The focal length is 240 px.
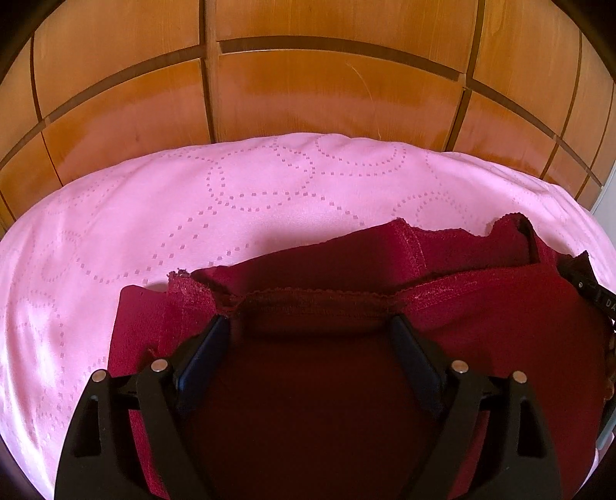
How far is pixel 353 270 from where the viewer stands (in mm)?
132

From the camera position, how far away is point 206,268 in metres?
0.142

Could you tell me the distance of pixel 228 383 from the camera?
0.088 m

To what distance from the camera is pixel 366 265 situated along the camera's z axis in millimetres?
134

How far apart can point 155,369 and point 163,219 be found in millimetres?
139

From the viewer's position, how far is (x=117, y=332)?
3.80 inches

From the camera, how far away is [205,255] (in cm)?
15.2

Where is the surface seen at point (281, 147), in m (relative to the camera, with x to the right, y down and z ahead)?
(-0.027, -0.118, 0.231)

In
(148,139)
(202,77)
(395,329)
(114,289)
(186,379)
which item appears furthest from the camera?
(148,139)

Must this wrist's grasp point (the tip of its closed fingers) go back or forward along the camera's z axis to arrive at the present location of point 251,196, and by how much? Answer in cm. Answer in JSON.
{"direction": "forward", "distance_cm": 5.3}

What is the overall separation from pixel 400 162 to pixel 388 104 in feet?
0.521

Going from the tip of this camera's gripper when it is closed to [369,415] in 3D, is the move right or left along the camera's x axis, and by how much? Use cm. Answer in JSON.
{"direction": "right", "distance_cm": 2.5}

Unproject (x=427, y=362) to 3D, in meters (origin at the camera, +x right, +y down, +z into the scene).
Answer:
(0.043, 0.037, 0.071)

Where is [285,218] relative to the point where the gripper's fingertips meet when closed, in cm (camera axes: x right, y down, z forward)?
(-1.5, -6.4, 4.2)

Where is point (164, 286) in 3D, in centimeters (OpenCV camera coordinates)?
(-9.3, 1.8, 13.4)

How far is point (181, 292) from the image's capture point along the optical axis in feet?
0.376

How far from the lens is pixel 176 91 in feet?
0.798

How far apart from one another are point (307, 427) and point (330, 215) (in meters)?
0.142

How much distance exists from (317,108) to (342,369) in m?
0.343

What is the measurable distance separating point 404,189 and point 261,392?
0.195 metres

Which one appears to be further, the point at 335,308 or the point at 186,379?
the point at 335,308

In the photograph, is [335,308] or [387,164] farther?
[387,164]

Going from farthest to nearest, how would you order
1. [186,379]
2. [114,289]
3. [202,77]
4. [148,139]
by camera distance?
[148,139] → [202,77] → [114,289] → [186,379]

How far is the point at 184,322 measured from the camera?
109mm

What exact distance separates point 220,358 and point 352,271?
8.3cm

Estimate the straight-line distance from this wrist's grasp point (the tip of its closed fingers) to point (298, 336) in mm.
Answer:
21

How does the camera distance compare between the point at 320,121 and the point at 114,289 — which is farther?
the point at 320,121
